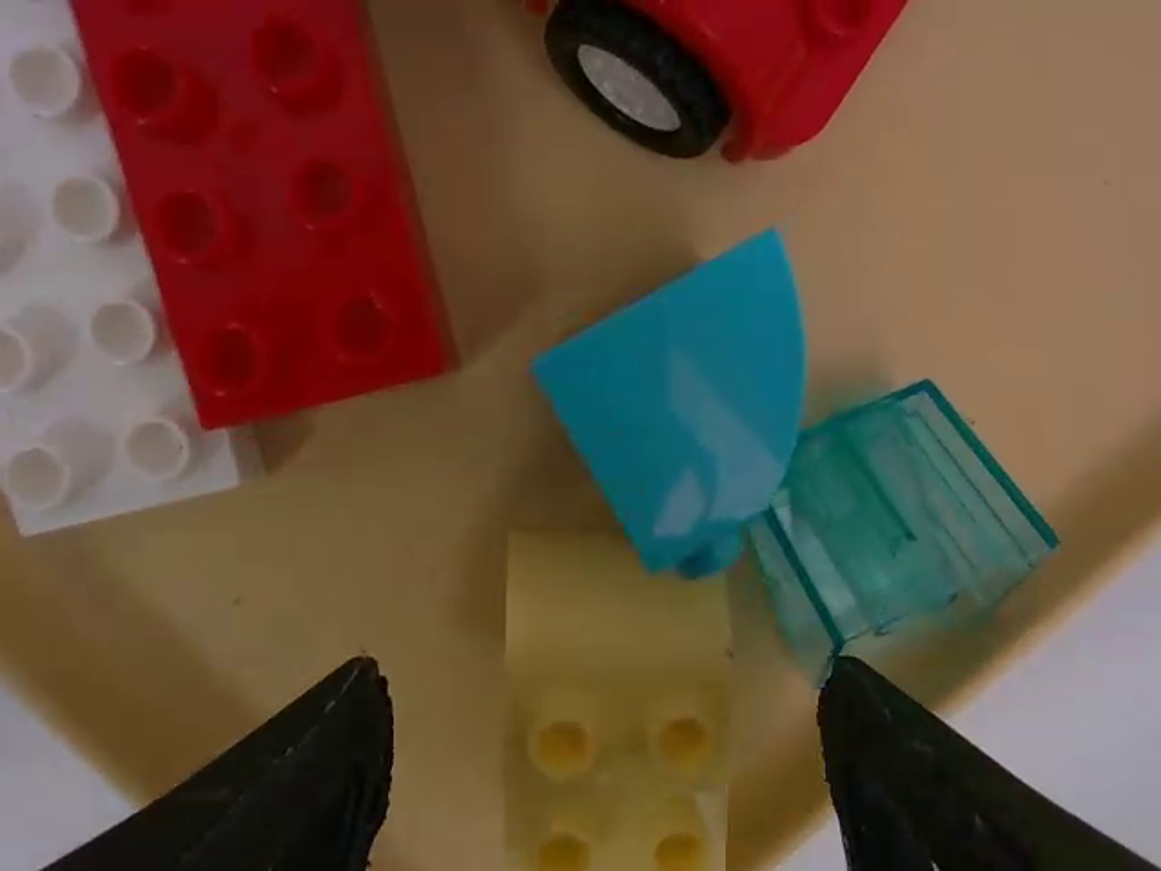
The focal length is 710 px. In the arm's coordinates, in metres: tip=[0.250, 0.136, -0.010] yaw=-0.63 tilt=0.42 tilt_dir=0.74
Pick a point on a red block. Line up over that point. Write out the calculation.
Red block: pixel (247, 107)
Spot straight below the gripper: (599, 699)
Offset right in the image ≈ -0.043 m
Offset up in the image ≈ 0.076 m
Image right, in the arm's axes = (cos(yaw), sin(yaw)) = (cos(-0.63), sin(-0.63)) = (0.808, -0.589)
Image up, in the arm's axes = (-sin(yaw), cos(yaw)) = (0.589, 0.808)
Move = offset right · image right + offset up · image up = -0.043 · (0.808, -0.589) + 0.076 · (0.589, 0.808) = (0.010, 0.087) m
Goal = tip + move = (0.250, 0.136) + (0.010, 0.087) = (0.260, 0.223) m
Distance to move = √(0.010² + 0.087²) = 0.088 m
Lined up before moving (within 0.02 m)? 0.088 ≥ 0.02, so no
